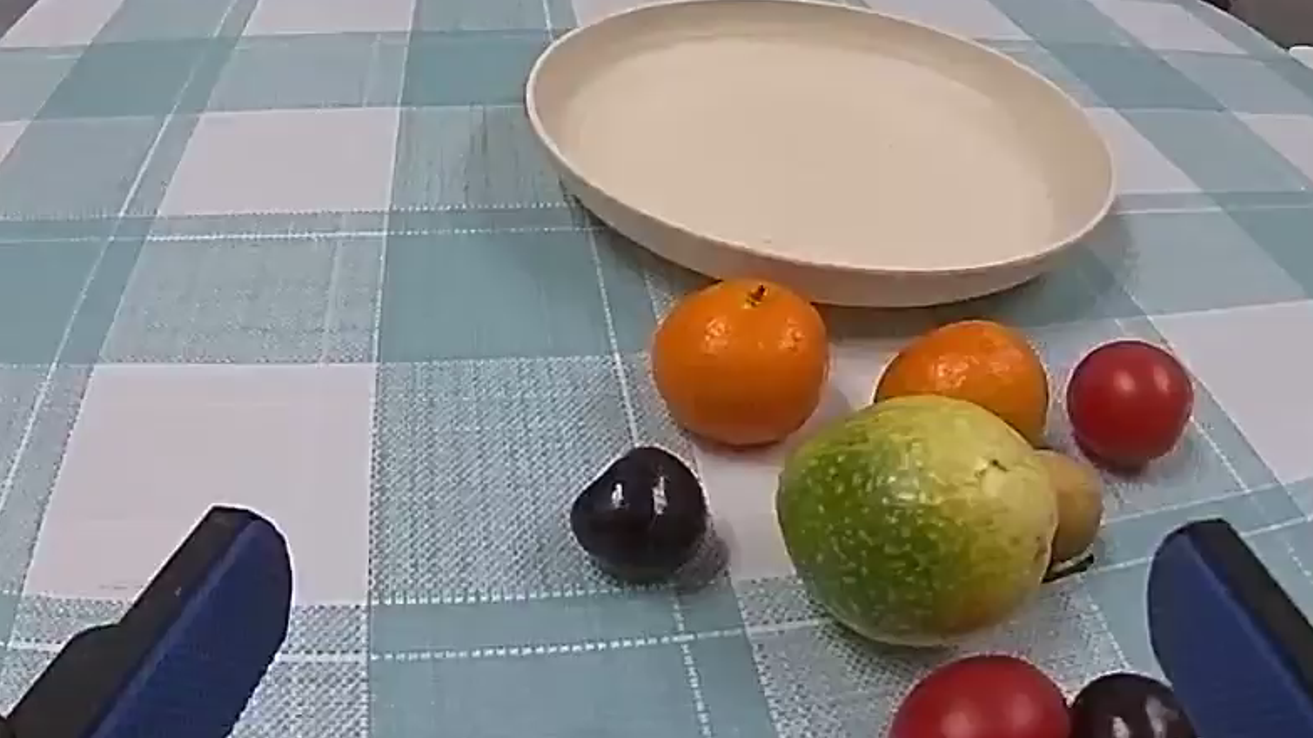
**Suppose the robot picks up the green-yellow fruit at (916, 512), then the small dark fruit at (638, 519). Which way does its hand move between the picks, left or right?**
Left

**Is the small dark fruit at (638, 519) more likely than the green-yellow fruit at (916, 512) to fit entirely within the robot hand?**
Yes

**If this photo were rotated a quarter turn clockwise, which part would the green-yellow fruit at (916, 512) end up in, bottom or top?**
Bottom

